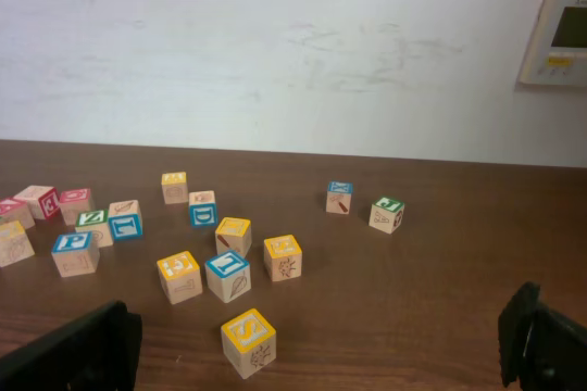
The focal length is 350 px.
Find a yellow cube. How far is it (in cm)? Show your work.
Position in the image: (234, 231)
Edge pixels: (215, 234), (252, 239)
Apparent span = √((252 − 215)² + (239 − 234)²) = 37 px
Real span ≈ 3.9 cm
Distance = focal length × real span / apparent span = 350 × 3.9 / 37 = 36.9 cm
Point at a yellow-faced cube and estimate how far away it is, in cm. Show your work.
Position in the image: (248, 332)
Edge pixels: (234, 318), (265, 365)
Apparent span = √((265 − 234)² + (365 − 318)²) = 56 px
Real span ≈ 4.3 cm
Distance = focal length × real span / apparent span = 350 × 4.3 / 56 = 26.9 cm
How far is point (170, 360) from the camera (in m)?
0.27
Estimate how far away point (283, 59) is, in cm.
55.8
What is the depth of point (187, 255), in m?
0.33
